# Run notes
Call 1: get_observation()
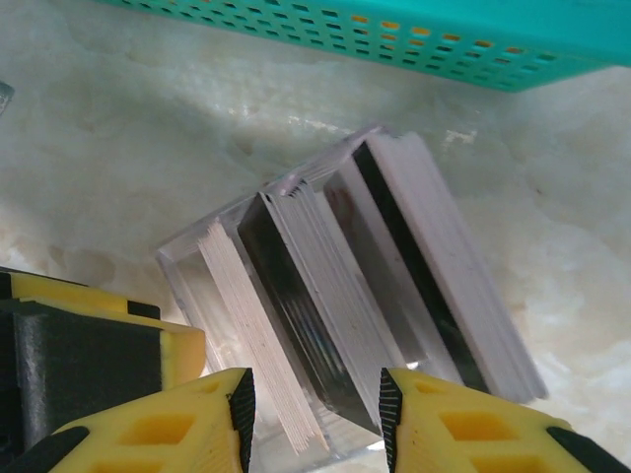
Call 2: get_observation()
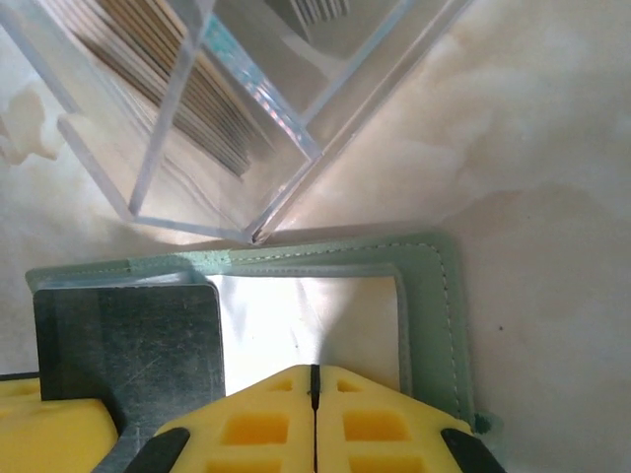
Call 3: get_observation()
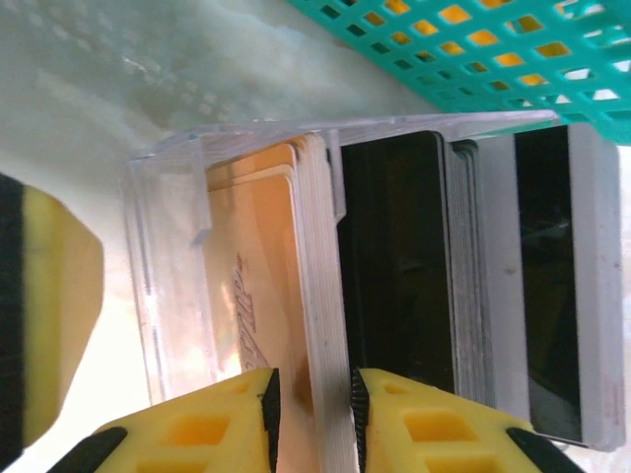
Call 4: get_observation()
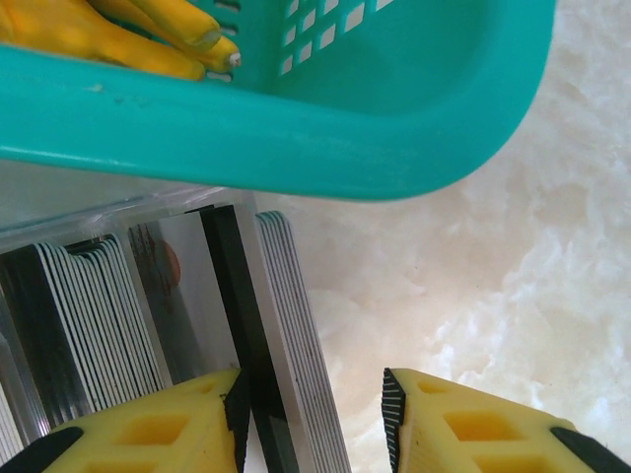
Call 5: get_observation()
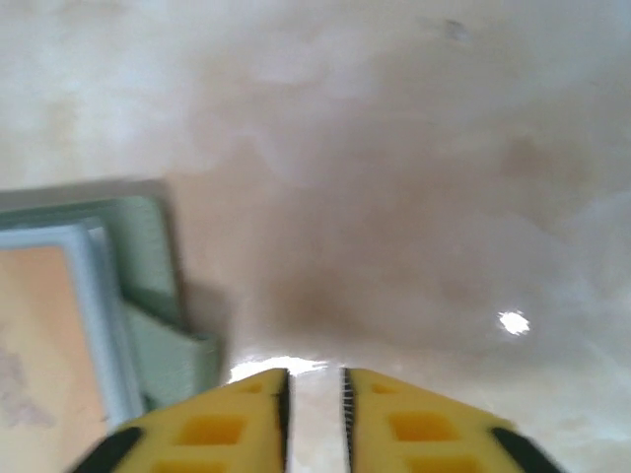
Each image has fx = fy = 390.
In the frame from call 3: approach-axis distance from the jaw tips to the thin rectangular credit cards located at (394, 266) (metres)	0.007
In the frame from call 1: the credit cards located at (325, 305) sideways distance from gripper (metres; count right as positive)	0.003
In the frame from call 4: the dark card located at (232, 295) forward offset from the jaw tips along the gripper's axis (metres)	0.008
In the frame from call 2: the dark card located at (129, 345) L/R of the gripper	left
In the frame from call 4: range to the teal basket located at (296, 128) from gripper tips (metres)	0.064
